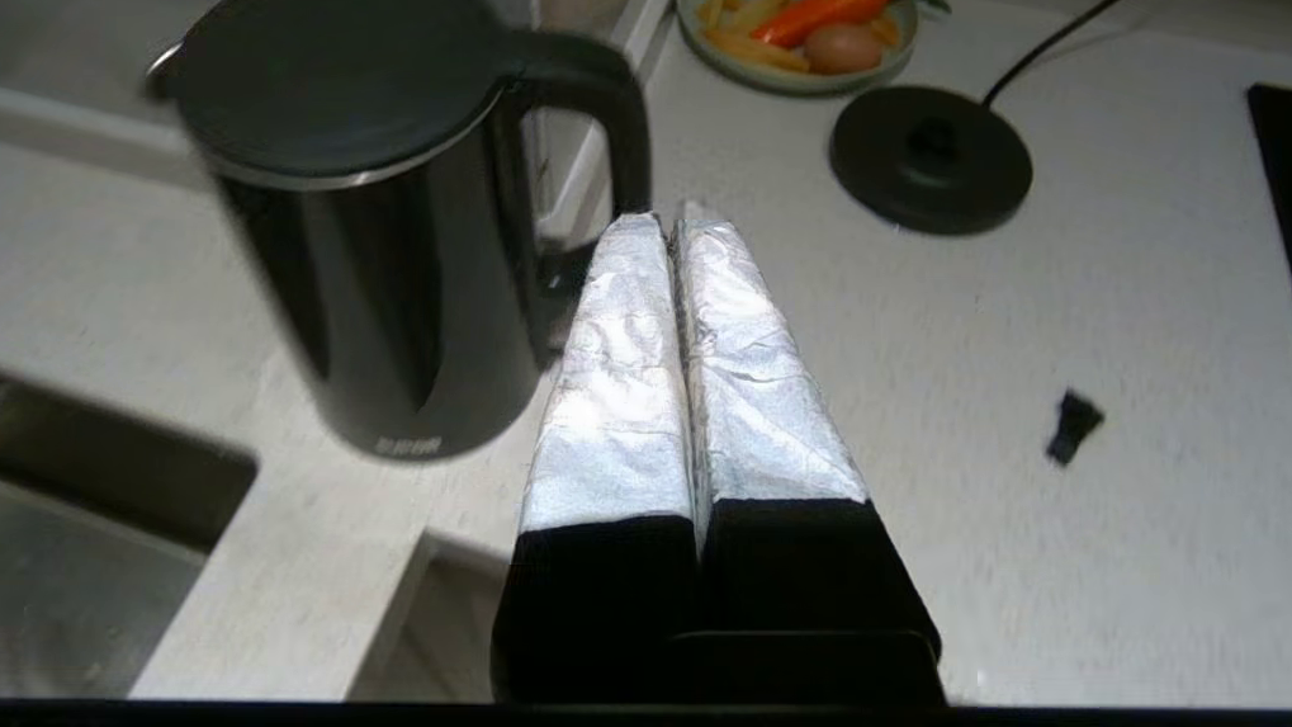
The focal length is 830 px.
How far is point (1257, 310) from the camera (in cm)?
52.6
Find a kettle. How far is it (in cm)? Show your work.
Pixel: (378, 232)
Edges: (259, 272), (630, 69)
Span in pixels = √((630 − 259)² + (272 − 69)²) = 423 px
Real span ≈ 17.0 cm
Distance from the camera = focal length × real span ÷ span in pixels = 830 × 17.0 ÷ 423 = 33.4 cm
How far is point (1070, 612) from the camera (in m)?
0.418
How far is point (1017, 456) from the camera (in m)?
0.469
